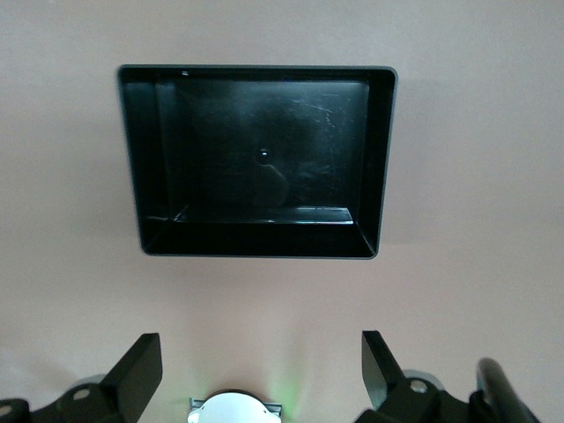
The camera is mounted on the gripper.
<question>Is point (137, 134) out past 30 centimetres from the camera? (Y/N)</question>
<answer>Y</answer>
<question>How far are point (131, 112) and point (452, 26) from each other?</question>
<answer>43.4 centimetres</answer>
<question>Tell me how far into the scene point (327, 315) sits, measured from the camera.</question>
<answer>61.5 centimetres</answer>
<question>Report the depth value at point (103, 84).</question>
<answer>49.1 centimetres</answer>
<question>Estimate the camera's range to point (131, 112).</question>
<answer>42.0 centimetres</answer>
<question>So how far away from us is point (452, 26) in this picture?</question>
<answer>45.2 centimetres</answer>
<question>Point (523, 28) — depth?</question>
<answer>45.1 centimetres</answer>
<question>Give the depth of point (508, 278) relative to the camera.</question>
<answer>57.8 centimetres</answer>
